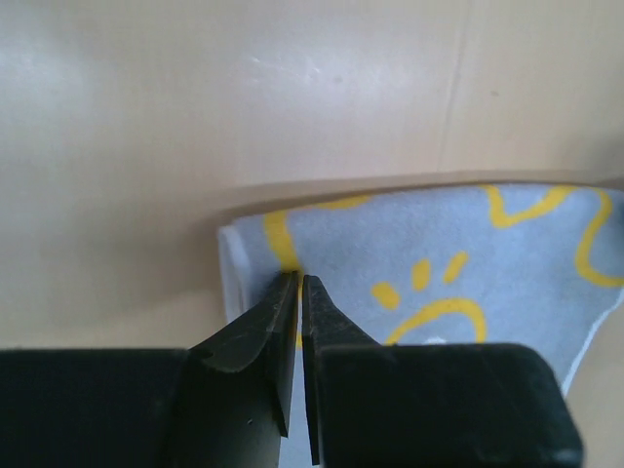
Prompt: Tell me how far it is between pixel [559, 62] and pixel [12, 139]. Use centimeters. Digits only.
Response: 22.0

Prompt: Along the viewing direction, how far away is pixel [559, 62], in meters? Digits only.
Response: 0.177

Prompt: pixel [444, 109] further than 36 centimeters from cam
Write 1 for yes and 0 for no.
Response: 0

